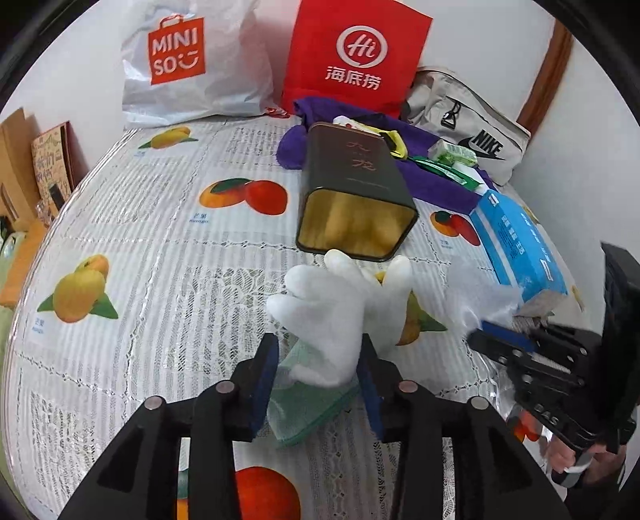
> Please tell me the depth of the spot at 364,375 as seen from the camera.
The spot at 364,375 is at a depth of 9.3 cm.
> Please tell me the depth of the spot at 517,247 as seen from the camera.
The spot at 517,247 is at a depth of 20.3 cm.
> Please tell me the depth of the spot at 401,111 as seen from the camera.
The spot at 401,111 is at a depth of 41.4 cm.
